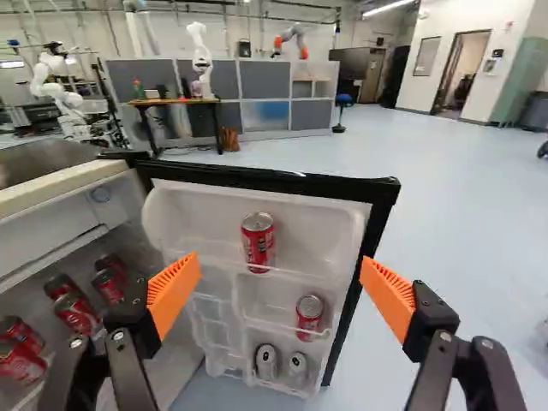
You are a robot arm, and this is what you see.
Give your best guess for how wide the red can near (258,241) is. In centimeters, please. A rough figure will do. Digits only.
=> 5
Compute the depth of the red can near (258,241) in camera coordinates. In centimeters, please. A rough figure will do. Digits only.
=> 34
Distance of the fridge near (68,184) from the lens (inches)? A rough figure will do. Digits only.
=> 12
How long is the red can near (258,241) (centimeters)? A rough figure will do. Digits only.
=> 11
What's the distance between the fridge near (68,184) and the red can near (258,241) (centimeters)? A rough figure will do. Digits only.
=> 31
